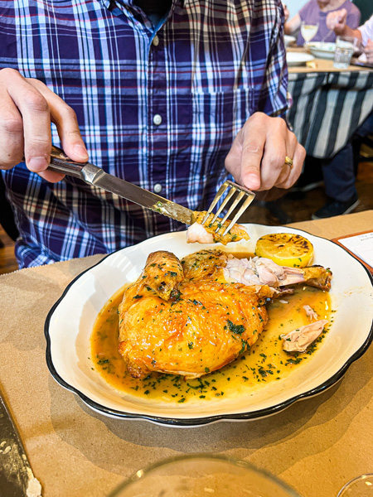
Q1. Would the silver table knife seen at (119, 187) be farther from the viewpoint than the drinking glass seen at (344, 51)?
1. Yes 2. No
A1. 2

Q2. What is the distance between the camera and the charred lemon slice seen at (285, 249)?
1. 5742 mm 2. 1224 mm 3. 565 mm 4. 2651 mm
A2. 3

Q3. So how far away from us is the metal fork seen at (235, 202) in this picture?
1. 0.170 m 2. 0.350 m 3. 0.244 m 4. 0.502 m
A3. 4

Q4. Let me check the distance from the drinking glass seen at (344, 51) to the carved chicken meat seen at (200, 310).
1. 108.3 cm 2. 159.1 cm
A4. 1

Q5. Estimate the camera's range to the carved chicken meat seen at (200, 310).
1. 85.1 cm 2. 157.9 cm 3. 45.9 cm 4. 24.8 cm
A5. 3

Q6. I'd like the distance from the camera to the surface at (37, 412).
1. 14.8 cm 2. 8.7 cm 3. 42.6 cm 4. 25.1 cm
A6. 3

